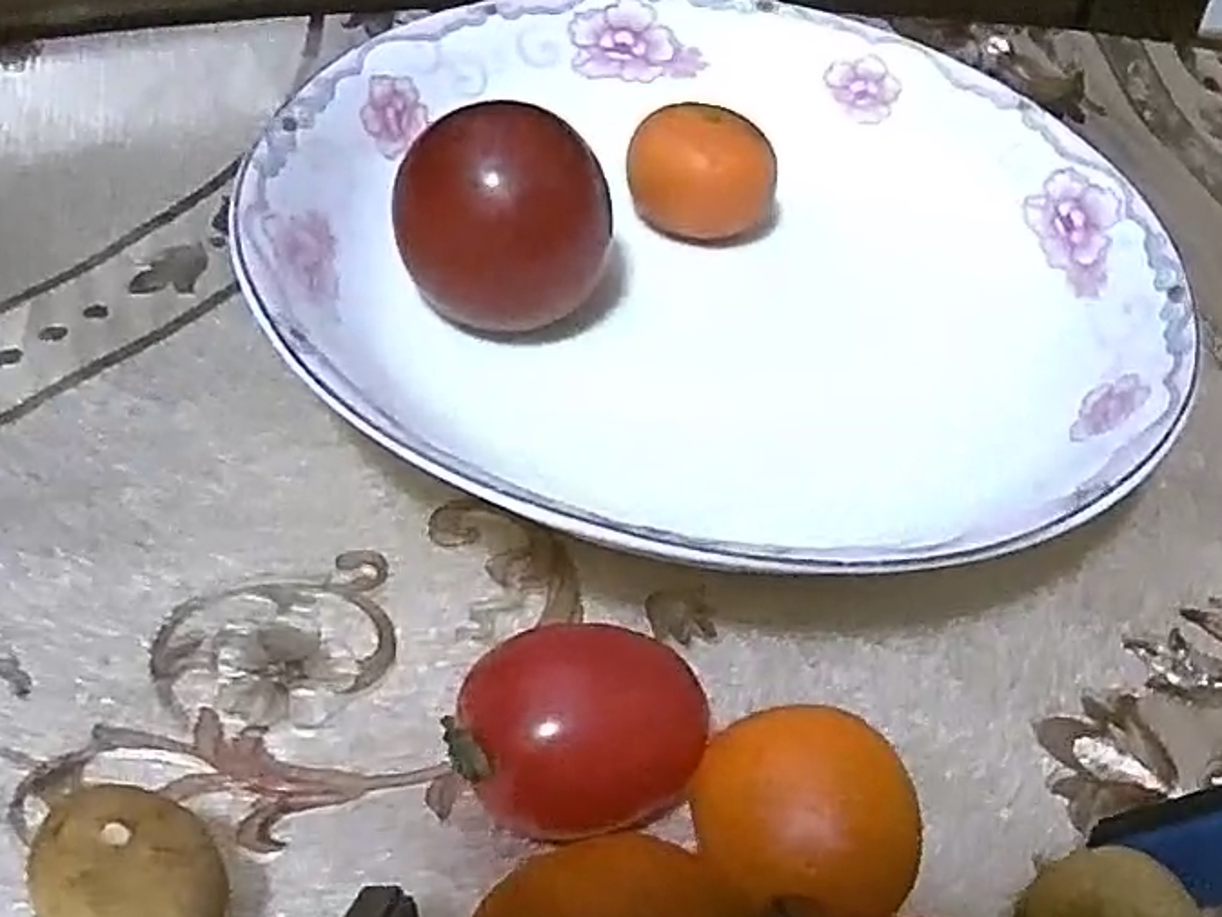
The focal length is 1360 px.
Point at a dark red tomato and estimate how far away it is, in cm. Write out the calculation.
Position in the image: (580, 730)
Opposite edges: (449, 752), (706, 704)
Apparent size = √((706 − 449)² + (752 − 704)²) = 261 px
True size ≈ 3.5 cm
Distance = focal length × true size ÷ apparent size = 1360 × 3.5 ÷ 261 = 18.2 cm
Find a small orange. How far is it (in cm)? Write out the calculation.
Position in the image: (701, 166)
Opposite edges: (627, 161), (775, 182)
Apparent size = √((775 − 627)² + (182 − 161)²) = 149 px
True size ≈ 3.1 cm
Distance = focal length × true size ÷ apparent size = 1360 × 3.1 ÷ 149 = 28.3 cm
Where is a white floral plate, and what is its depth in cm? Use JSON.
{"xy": [954, 353], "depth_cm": 26.2}
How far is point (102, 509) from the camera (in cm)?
22.0
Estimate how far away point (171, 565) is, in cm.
21.5
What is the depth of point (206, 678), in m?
0.201
